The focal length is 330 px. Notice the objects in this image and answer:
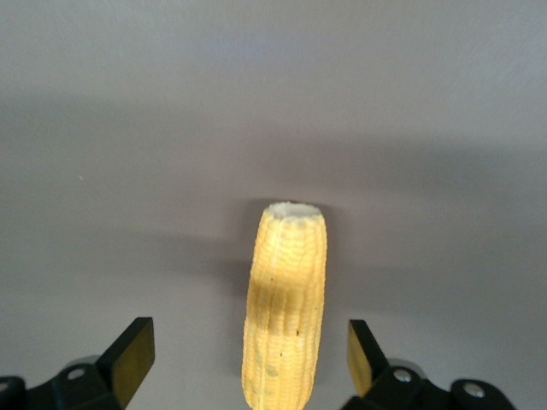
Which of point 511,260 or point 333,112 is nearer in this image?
point 333,112

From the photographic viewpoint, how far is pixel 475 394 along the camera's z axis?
0.306 ft

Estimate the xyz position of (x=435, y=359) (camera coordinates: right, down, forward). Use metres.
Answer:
(0.121, 0.116, 0.249)

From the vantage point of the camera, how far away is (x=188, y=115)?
0.195m

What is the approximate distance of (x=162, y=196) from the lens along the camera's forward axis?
214mm

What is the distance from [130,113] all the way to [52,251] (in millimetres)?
120

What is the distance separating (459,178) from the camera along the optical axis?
19.8 centimetres

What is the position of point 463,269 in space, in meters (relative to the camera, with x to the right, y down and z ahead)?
(0.126, 0.042, 0.220)

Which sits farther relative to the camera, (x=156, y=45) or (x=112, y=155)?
(x=112, y=155)

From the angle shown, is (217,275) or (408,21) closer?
(408,21)

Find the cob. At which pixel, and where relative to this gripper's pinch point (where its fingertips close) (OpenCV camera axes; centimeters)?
(284, 303), offset (1.6, -0.5, 2.1)

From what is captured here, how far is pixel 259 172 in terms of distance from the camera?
0.204m

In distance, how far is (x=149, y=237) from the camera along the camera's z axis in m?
0.225

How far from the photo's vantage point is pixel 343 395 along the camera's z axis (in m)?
0.268

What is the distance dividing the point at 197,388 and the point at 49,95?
0.795 feet

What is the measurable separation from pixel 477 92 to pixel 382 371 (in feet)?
0.514

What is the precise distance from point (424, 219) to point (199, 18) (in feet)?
0.579

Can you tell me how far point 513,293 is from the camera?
224mm
